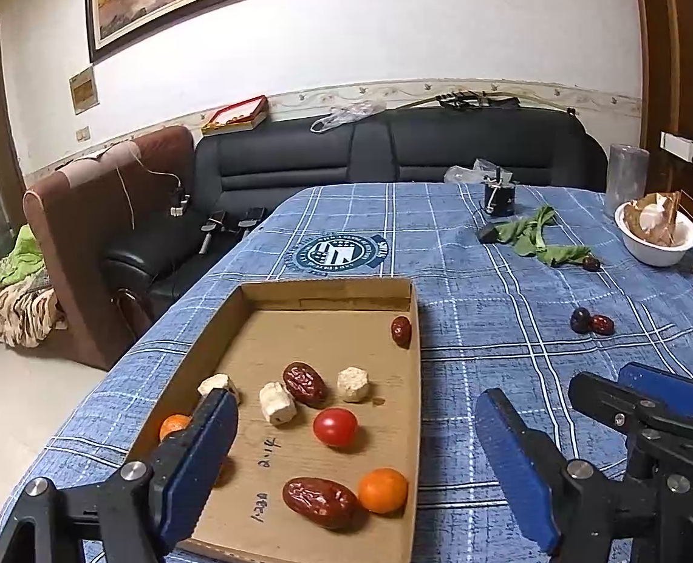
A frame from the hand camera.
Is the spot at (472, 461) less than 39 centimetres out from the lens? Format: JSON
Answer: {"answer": true}
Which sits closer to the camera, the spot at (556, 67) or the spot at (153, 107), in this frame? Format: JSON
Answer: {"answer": "spot at (556, 67)"}
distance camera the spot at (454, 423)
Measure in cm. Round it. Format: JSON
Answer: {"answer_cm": 28}
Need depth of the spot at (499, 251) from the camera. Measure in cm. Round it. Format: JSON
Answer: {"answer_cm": 50}
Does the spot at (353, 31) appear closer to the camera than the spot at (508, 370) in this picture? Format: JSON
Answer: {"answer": false}
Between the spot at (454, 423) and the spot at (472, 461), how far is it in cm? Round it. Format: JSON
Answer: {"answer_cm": 4}
